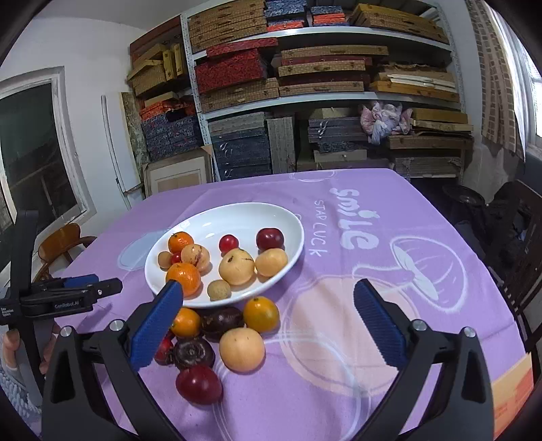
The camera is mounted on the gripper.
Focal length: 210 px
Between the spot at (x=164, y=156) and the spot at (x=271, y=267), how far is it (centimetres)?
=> 163.5 centimetres
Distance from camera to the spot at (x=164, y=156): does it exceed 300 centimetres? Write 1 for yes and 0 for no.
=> 0
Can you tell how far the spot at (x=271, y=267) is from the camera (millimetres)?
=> That's 246 millimetres.
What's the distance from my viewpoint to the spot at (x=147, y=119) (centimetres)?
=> Roughly 137.1 centimetres from the viewpoint.
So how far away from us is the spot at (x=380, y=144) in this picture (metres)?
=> About 1.109 metres from the camera.
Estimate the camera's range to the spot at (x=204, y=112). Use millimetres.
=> It's roughly 1235 millimetres from the lens.
